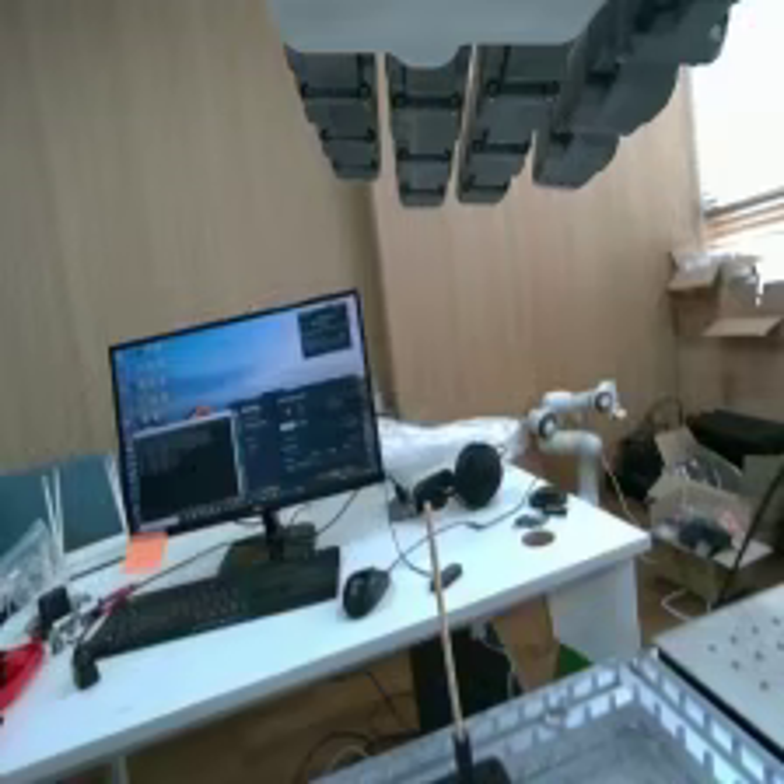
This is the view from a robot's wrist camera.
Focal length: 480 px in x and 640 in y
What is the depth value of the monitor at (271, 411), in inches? Somewhere near 41 inches.
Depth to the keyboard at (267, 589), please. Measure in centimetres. About 87 centimetres from the camera.
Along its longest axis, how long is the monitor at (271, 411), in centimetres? It comes to about 54 centimetres.
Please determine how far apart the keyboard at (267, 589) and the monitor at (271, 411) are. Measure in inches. Around 12 inches.
